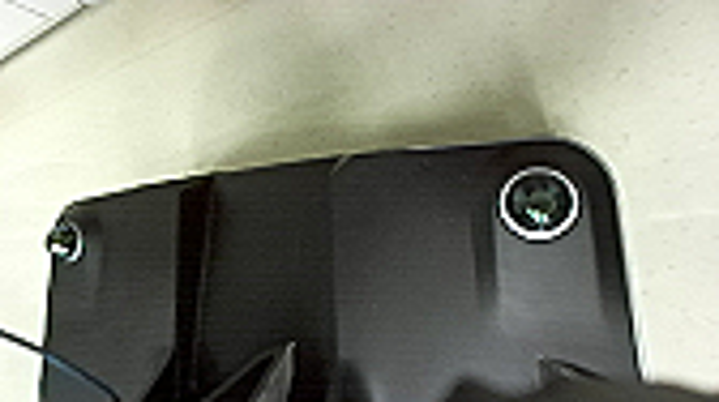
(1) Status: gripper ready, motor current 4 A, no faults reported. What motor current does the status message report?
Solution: The reported motor current is 4 A.
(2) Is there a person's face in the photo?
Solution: No, there is no face in view.
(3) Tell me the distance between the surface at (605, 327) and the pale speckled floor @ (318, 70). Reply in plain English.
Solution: I'd say 58.6 centimetres.
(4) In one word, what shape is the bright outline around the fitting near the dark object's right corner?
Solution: Ring
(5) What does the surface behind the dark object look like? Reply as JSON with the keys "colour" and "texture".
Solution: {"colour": "cream", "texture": "speckled"}
